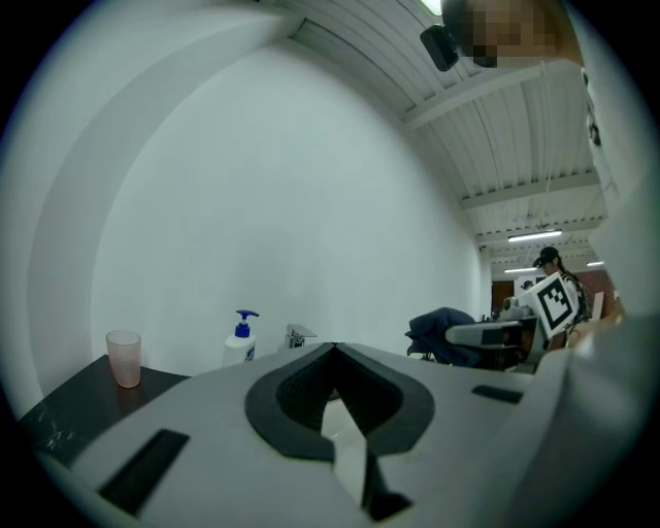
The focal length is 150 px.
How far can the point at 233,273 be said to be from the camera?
36.2 centimetres

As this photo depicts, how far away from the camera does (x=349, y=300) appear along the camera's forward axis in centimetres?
55.5

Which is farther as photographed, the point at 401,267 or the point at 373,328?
the point at 401,267

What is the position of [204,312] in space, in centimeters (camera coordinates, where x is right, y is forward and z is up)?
(-31.0, 31.2, -12.1)

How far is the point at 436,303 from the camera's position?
3.344 ft

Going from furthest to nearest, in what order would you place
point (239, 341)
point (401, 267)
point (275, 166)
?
point (401, 267), point (275, 166), point (239, 341)

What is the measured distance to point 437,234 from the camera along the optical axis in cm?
114.1

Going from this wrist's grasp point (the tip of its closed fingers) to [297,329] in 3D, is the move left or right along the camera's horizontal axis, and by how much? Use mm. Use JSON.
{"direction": "left", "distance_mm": 91}

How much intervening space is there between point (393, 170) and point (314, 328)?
974 mm

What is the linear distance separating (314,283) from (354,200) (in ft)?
1.254

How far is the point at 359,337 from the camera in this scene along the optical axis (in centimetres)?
56.9

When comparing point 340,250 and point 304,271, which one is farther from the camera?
point 340,250

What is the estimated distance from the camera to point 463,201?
2039 millimetres

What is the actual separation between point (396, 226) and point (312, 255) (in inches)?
20.54

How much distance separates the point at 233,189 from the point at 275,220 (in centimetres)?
15.1

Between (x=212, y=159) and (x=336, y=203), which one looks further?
(x=336, y=203)

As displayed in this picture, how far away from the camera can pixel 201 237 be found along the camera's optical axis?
322 millimetres

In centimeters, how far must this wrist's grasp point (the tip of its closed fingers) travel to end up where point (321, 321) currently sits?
40.1

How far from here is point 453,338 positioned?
0.166 meters

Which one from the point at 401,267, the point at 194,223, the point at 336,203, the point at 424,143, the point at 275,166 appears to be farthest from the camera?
the point at 424,143

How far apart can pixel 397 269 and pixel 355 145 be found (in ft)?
2.183

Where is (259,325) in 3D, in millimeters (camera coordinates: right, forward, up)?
(-194, 384, -167)

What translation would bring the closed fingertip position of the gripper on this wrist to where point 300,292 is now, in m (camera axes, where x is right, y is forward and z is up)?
(-0.099, 0.349, -0.032)

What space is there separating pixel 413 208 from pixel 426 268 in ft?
1.335

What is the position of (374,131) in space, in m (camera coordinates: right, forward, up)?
(0.283, 0.807, 0.856)

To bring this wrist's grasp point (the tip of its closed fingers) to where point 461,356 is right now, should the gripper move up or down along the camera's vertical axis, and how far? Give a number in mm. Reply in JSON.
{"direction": "down", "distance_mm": 74}

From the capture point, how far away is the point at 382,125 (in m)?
0.883
